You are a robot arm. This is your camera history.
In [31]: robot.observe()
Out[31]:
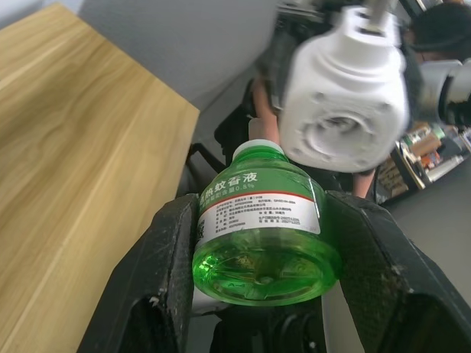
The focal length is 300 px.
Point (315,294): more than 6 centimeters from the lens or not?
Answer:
Yep
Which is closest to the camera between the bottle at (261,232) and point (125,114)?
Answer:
That would be the bottle at (261,232).
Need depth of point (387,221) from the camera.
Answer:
The camera is 7.0 centimeters from point (387,221).
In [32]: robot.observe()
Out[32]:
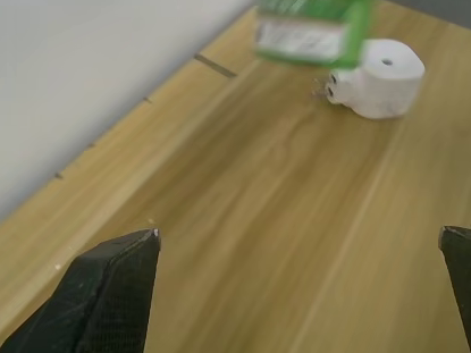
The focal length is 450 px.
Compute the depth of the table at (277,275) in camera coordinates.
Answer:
About 31.7 centimeters.
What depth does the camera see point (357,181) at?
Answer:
Its depth is about 37.9 centimeters.
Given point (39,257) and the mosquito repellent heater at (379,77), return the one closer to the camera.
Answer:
Point (39,257) sits closer.
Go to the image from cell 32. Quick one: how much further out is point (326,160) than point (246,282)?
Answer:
Close to 8.0 centimeters.
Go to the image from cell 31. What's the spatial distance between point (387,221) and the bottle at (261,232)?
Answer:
They're about 3.0 centimeters apart.
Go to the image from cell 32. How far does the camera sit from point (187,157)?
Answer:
It's roughly 38.4 centimeters from the lens.
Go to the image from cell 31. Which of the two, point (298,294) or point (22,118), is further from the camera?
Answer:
Looks like point (22,118).
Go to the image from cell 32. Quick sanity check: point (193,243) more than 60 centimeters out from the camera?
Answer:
Nope
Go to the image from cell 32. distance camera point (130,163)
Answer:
Looks like 37.3 centimeters.
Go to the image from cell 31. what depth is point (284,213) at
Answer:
About 7.6 centimeters.
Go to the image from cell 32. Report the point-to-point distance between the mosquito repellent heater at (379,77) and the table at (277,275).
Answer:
Straight line: 19.0 centimeters.
